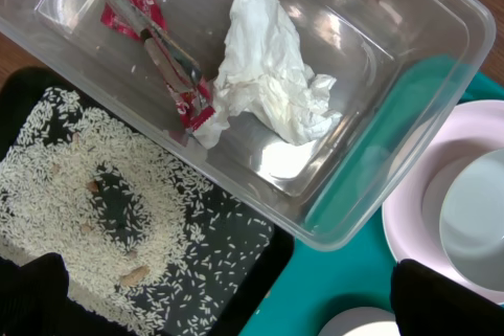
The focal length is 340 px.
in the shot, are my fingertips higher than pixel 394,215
no
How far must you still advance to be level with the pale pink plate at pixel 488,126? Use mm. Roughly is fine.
217mm
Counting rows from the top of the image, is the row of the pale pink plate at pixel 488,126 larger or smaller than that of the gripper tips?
smaller
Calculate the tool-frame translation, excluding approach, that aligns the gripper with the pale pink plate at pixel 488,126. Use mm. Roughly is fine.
right 235mm, then down 41mm
